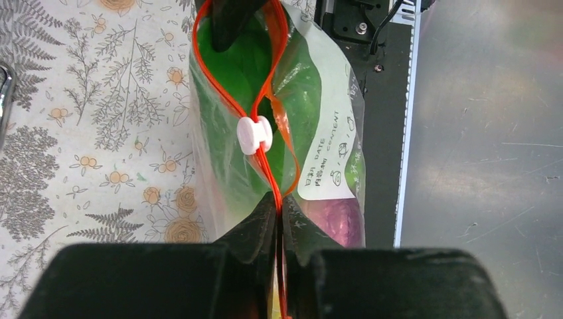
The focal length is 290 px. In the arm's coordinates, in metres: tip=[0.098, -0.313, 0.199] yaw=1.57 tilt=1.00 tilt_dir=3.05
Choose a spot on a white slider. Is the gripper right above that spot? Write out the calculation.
White slider: at (255, 134)
Where the gripper would land: (258, 197)
Error right in the image ≈ -0.013 m
Error up in the image ≈ 0.028 m
Image right, in the arm's axes = (cos(yaw), sin(yaw)) = (cos(1.57), sin(1.57)) = (0.001, 1.000)
Image up, in the arm's axes = (-sin(yaw), cos(yaw)) = (-1.000, 0.001)
Move = error right * image right + error up * image up = -0.013 * (0.001, 1.000) + 0.028 * (-1.000, 0.001) = (-0.028, -0.013) m
Target = tip + move = (0.098, -0.313) + (-0.028, -0.013) = (0.070, -0.326) m
Length of the move = sqrt((-0.028)^2 + (-0.013)^2) = 0.031 m
Lined up (within 0.02 m)? 0.031 >= 0.02, so no
